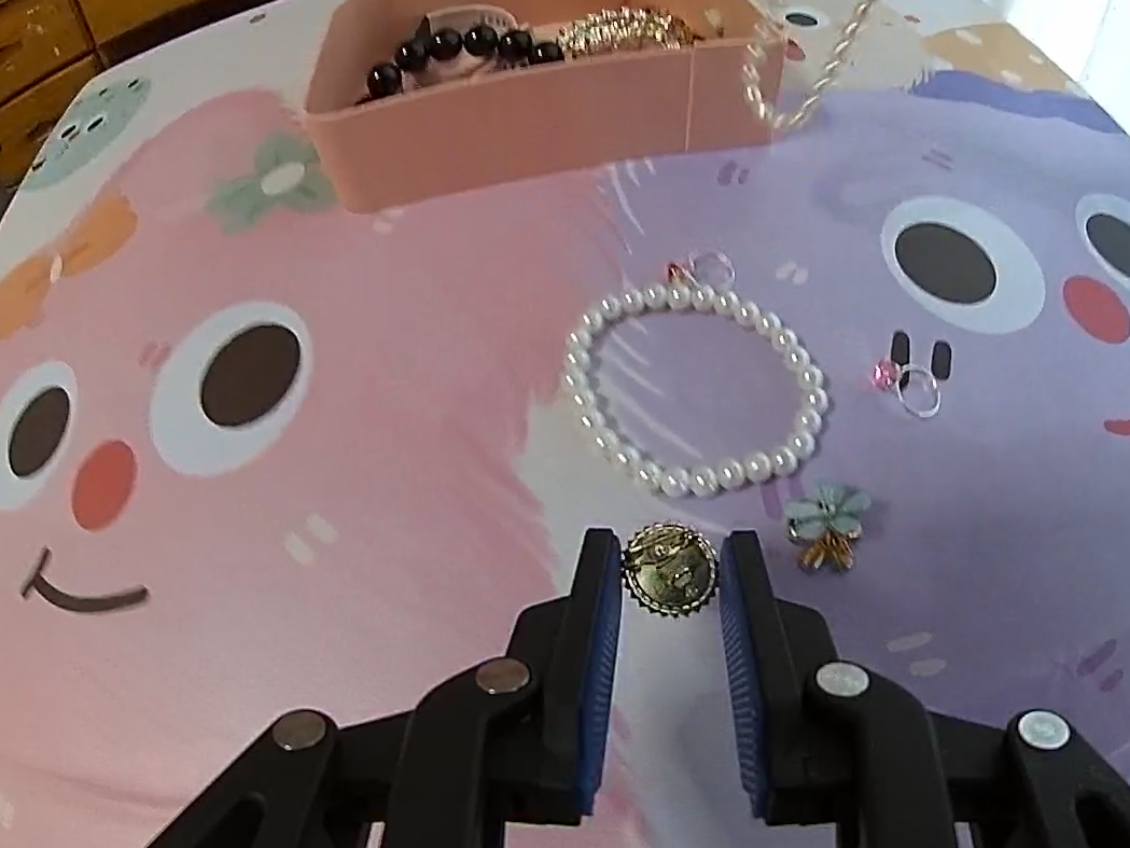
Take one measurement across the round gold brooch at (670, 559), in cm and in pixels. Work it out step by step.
Actual size ≈ 1.9 cm
Opposite edges: (670, 524), (670, 615)
Apparent size = 615 - 524 = 91 px
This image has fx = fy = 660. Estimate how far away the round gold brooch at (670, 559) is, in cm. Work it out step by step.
Distance = focal length × actual size / apparent size = 660 × 1.9 / 91 = 13.8 cm
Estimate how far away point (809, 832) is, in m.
0.13
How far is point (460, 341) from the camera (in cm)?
19.9
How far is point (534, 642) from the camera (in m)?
0.09
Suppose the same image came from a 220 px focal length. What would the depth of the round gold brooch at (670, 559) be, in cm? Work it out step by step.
Distance = focal length × actual size / apparent size = 220 × 1.9 / 91 = 4.6 cm
